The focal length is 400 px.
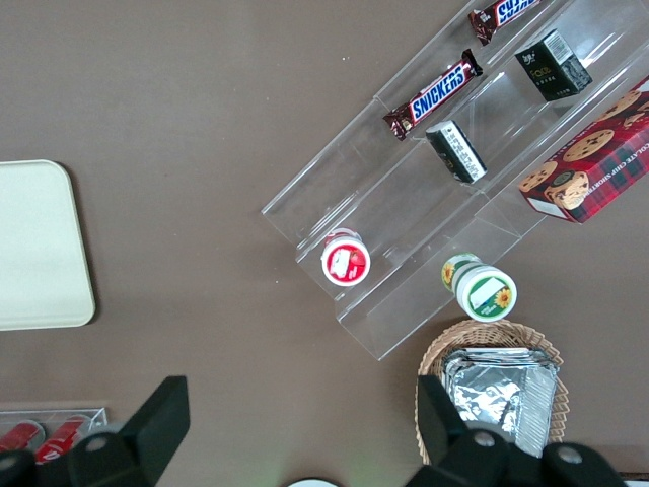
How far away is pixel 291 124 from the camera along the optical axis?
57.1cm

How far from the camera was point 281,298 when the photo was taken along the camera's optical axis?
0.631 meters

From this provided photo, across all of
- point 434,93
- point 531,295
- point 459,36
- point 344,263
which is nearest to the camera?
point 344,263

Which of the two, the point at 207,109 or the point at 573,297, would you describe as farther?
the point at 573,297

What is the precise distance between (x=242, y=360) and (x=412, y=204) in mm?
368

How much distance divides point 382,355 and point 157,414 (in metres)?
0.438

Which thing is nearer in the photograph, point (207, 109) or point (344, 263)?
point (344, 263)

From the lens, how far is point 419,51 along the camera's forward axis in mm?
549

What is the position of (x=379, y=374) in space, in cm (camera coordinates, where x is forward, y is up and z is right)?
(66.1, -22.1, 8.1)

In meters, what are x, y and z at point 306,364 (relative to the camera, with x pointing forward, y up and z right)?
(0.656, -0.203, -0.039)

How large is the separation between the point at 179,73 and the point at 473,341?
0.582 m

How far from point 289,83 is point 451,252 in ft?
1.042

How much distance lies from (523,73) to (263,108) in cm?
35.9

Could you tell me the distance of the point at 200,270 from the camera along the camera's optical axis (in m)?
0.620

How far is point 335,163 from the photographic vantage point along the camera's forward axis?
582mm

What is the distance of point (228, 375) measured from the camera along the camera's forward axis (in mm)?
661

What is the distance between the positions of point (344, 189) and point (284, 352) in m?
0.280

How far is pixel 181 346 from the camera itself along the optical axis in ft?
2.132

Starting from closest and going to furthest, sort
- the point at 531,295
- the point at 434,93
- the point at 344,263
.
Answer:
the point at 344,263, the point at 434,93, the point at 531,295

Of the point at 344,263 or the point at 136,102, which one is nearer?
the point at 344,263

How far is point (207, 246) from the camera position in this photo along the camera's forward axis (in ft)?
2.005

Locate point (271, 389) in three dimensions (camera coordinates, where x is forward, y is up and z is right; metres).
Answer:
(0.667, -0.246, -0.098)

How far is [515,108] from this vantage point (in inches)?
22.29
